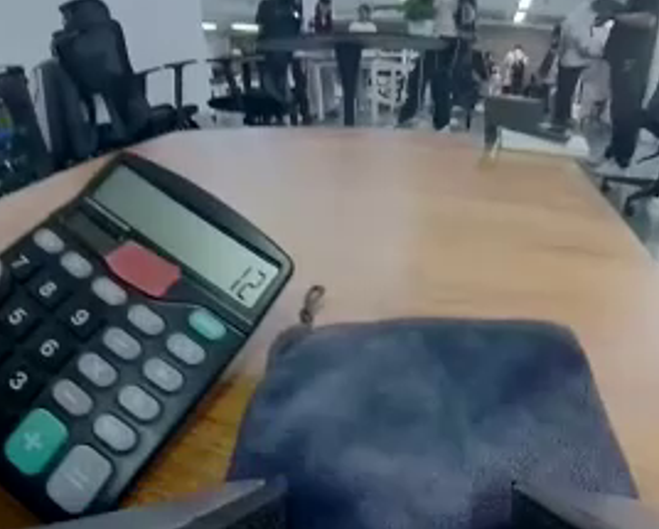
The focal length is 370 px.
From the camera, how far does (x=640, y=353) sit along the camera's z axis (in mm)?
154

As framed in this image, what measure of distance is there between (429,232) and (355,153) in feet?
1.075

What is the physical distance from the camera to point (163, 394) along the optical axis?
0.141 metres

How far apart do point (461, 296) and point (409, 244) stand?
0.269 feet

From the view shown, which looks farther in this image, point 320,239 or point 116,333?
point 320,239

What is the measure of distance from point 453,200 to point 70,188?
0.633 meters

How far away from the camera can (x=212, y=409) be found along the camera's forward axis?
0.161 metres

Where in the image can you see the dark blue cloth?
(431,424)

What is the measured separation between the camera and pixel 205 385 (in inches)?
5.88

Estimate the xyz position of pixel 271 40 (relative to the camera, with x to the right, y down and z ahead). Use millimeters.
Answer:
(-265, -939, 1474)

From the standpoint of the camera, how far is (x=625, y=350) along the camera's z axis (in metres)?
0.158

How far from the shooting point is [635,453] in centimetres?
10.6

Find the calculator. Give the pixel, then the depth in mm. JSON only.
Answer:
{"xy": [99, 330], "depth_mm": 144}

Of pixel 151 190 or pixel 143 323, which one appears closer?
pixel 143 323

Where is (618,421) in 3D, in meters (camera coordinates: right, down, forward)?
(0.125, 0.068, 0.122)

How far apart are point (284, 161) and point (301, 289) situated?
0.384 metres

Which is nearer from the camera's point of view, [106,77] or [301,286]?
[301,286]

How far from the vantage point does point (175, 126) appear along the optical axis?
2218 millimetres

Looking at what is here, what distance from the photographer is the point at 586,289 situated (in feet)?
0.701
